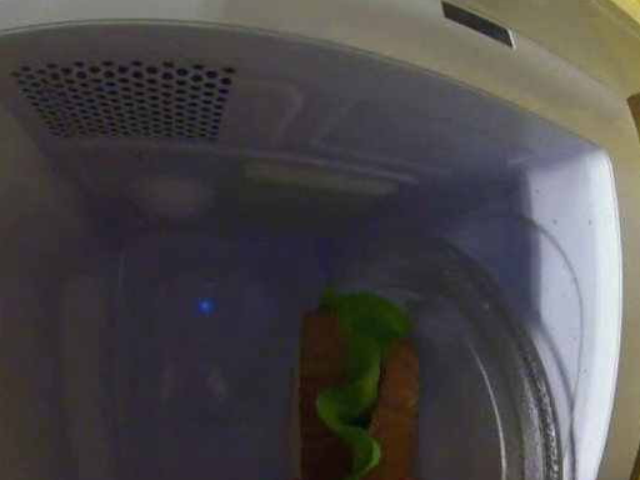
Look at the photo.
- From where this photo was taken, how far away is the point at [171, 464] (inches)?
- 10.9 in
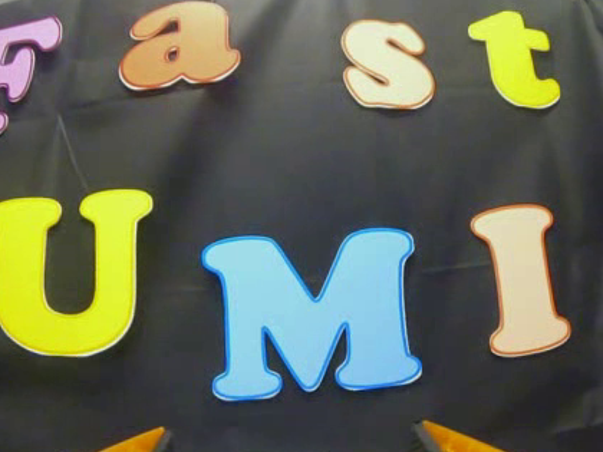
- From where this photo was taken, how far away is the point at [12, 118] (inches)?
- 29.2 in
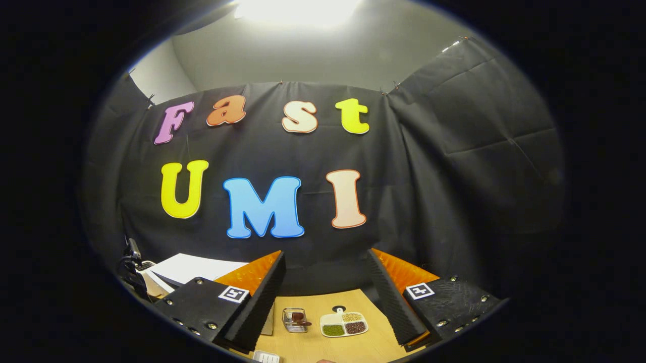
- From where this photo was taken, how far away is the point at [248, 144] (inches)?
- 27.2 in
